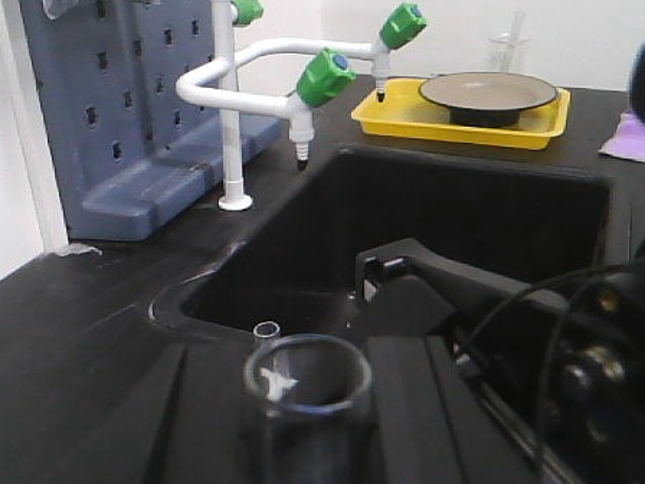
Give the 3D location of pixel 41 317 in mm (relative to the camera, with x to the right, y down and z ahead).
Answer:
(-279, 75, 701)

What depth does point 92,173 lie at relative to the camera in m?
0.835

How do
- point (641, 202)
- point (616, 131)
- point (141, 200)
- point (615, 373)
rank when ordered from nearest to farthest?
point (615, 373) → point (141, 200) → point (641, 202) → point (616, 131)

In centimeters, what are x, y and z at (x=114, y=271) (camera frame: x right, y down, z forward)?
(-22.9, 3.3, 77.7)

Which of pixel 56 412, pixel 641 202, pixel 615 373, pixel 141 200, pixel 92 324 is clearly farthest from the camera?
pixel 641 202

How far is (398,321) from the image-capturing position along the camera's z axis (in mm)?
248

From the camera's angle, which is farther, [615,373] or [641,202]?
[641,202]

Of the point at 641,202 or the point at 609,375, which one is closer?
the point at 609,375

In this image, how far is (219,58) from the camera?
821mm

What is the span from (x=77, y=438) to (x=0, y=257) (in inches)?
11.63

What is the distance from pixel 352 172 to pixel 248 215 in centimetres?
24.9

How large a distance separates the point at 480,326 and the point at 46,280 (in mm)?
635

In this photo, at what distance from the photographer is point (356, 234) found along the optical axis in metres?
1.117

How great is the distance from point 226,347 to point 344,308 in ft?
3.167

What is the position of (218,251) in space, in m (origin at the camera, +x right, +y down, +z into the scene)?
(-0.120, 0.011, 0.814)

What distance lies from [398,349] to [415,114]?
1.097 meters

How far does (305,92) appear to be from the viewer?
26.29 inches

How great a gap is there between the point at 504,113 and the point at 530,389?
0.922 m

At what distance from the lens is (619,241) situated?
0.821 meters

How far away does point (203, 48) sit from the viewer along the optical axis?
1.020m

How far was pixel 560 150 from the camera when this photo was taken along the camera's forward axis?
3.485ft

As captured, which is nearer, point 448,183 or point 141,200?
point 141,200

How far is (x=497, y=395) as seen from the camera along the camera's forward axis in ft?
0.755
